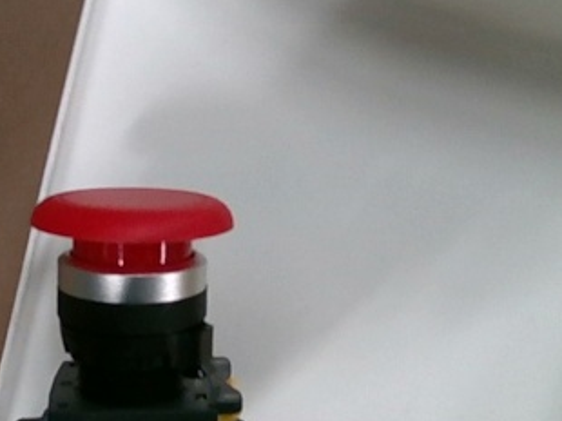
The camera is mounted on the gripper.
Pixel (71,135) is how far from the button at pixel (133,216)? Reply in plain English. Write 'can't see it' for anything that's not in the picture. Around 5.9 cm.
How far away does pixel (289,240) sit from the point where this was shot? Reply in plain English. 21.7 cm or so.
what's the real distance pixel (28,107) to pixel (459,238)
Reply in plain English. My estimate is 19.8 cm.
